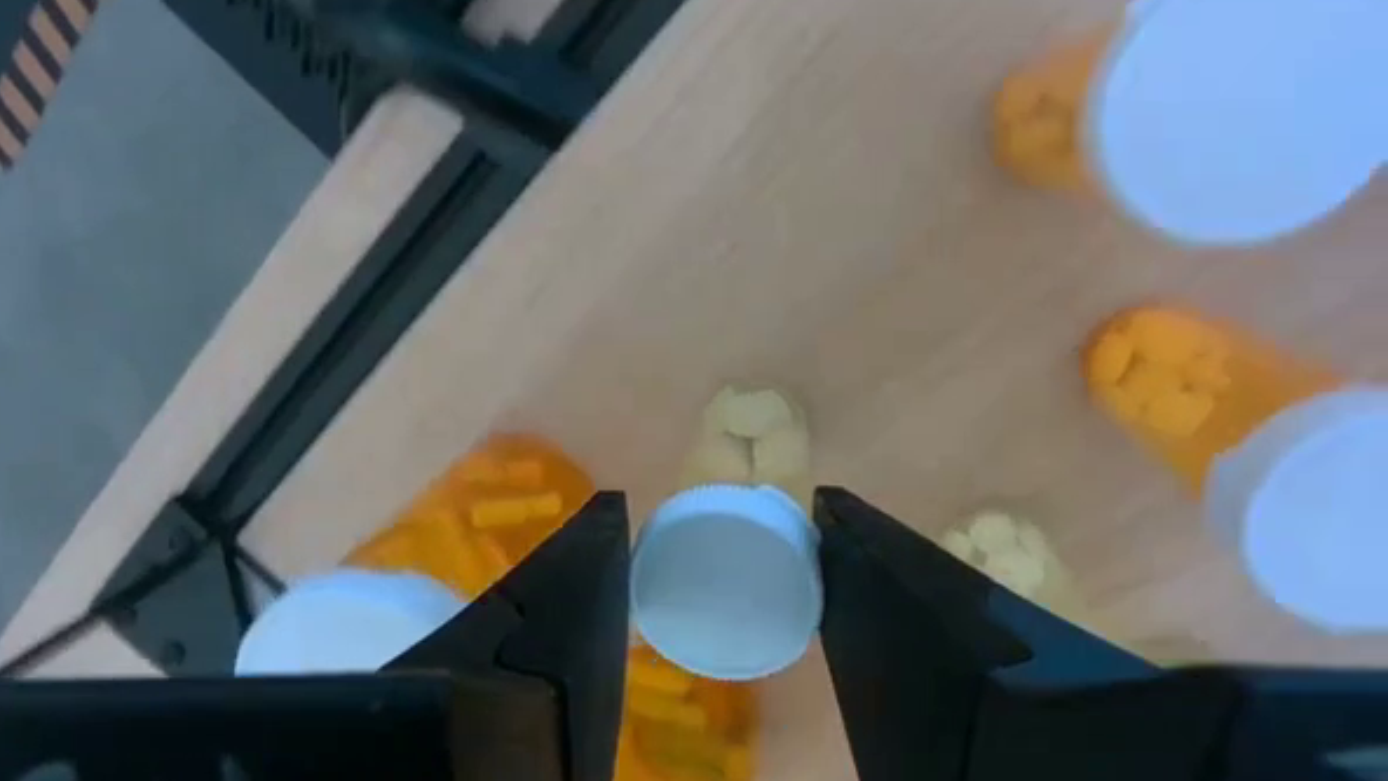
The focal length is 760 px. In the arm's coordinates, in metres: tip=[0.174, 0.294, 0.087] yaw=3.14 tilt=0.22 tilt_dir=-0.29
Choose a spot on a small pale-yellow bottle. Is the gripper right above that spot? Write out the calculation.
Small pale-yellow bottle: pixel (753, 435)
Where the gripper would land: (715, 526)
Gap right in the picture ≈ 0.002 m
Gap up in the picture ≈ -0.002 m
Picture right, in the arm's axes = (cos(yaw), sin(yaw)) = (cos(3.14), sin(3.14)) = (-1.000, 0.002)
Picture up, in the arm's axes = (-sin(yaw), cos(yaw)) = (-0.002, -1.000)
Move = gap right * picture right + gap up * picture up = 0.002 * (-1.000, 0.002) + (-0.002) * (-0.002, -1.000) = (-0.002, 0.002) m
New position = tip + move = (0.174, 0.294) + (-0.002, 0.002) = (0.172, 0.296) m
Length of the move = sqrt((-0.002)^2 + 0.002^2) = 0.003 m
Lined up (within 0.02 m)? 0.003 < 0.02, so yes
